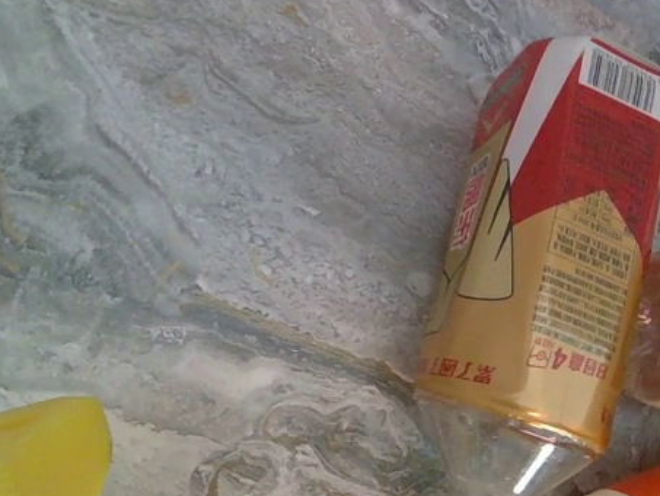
1. depth of the red-and-gold labelled bottle @ 554,260
[mm]
From where the picture was taken, the red-and-gold labelled bottle @ 554,260 is about 172 millimeters away.
2. Estimate the distance that separates the red-and-gold labelled bottle @ 554,260 and point 382,232. [mm]
From the red-and-gold labelled bottle @ 554,260 to point 382,232 it is 77 millimeters.
3. How far is point 552,91 to point 193,258 (mm)?
The distance of point 552,91 from point 193,258 is about 141 millimeters.
4. Give the depth of point 552,91 relative to the camera. [mm]
Seen from the camera, point 552,91 lies at a depth of 188 millimeters.
